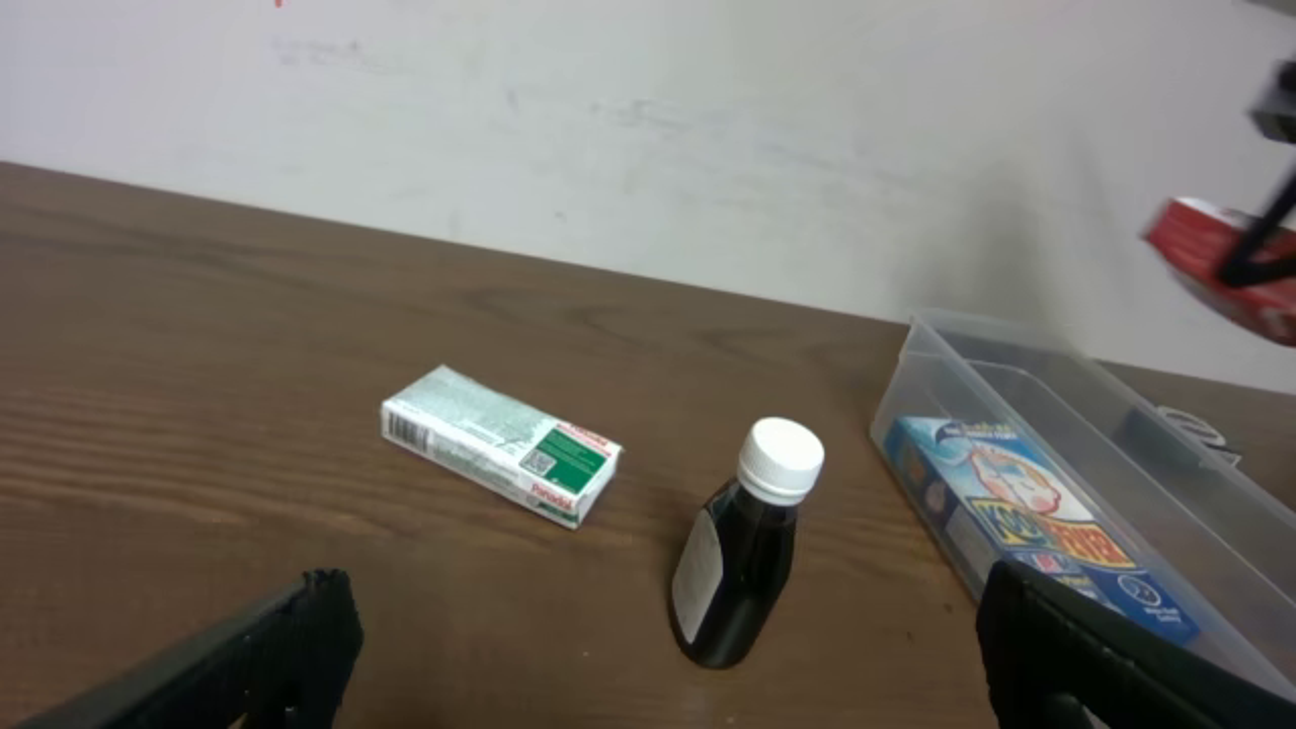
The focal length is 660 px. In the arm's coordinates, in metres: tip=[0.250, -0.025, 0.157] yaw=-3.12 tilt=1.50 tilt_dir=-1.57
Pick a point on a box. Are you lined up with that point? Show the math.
Box: at (499, 444)
Going straight down, the gripper lands: below the image
Offset right in the image ≈ -0.043 m
Offset up in the image ≈ 0.206 m
Image right, in the arm's axes = (cos(yaw), sin(yaw)) = (cos(-3.12), sin(-3.12)) = (-1.000, -0.022)
Image up, in the arm's axes = (-sin(yaw), cos(yaw)) = (0.022, -1.000)
Move = offset right · image right + offset up · image up = -0.043 · (-1.000, -0.022) + 0.206 · (0.022, -1.000) = (0.048, -0.205) m
Goal = tip + move = (0.250, -0.025) + (0.048, -0.205) = (0.298, -0.230) m
Length of the move = √(0.048² + (-0.205)²) = 0.211 m
Lined up (within 0.02 m)? 0.211 ≥ 0.02, so no
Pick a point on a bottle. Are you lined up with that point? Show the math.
Bottle: at (740, 547)
Going straight down, the gripper lands: below the image
Offset right in the image ≈ 0.064 m
Offset up in the image ≈ 0.123 m
Image right, in the arm's axes = (cos(yaw), sin(yaw)) = (cos(-3.12), sin(-3.12)) = (-1.000, -0.022)
Image up, in the arm's axes = (-sin(yaw), cos(yaw)) = (0.022, -1.000)
Move = offset right · image right + offset up · image up = 0.064 · (-1.000, -0.022) + 0.123 · (0.022, -1.000) = (-0.061, -0.124) m
Goal = tip + move = (0.250, -0.025) + (-0.061, -0.124) = (0.189, -0.149) m
Length of the move = √((-0.061)² + (-0.124)²) = 0.138 m
Lined up (within 0.02 m)? 0.138 ≥ 0.02, so no
